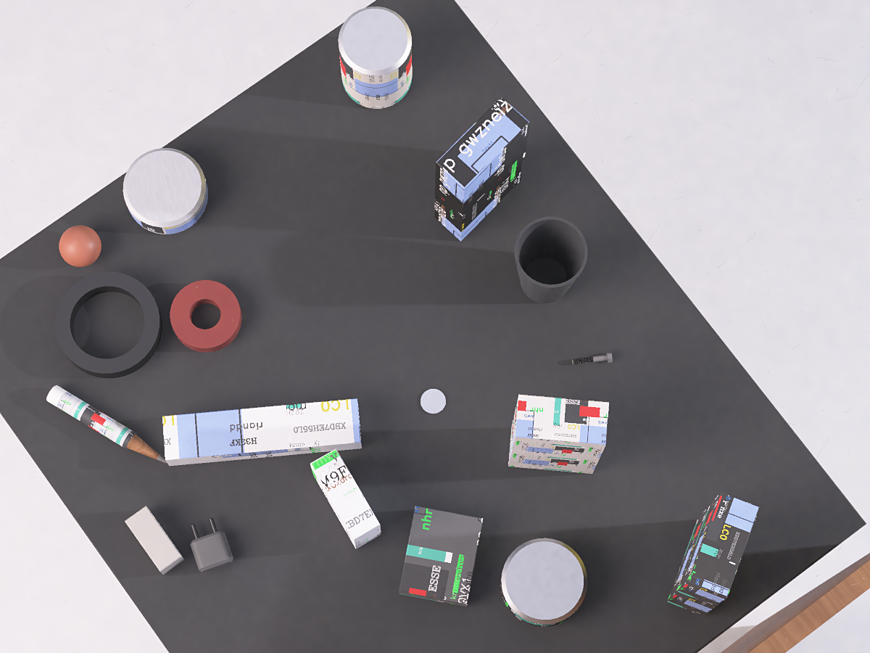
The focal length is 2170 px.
Between the charger seen at (211,549) and the coin seen at (433,401), the distance is 0.27 meters.
Between the spot at (509,595) and the box seen at (262,432), the distance is 0.29 meters.
Between the spot at (380,38) and the spot at (231,323), the distance is 0.33 meters.
Between the spot at (524,565) and the spot at (241,606), the distance is 0.28 meters.
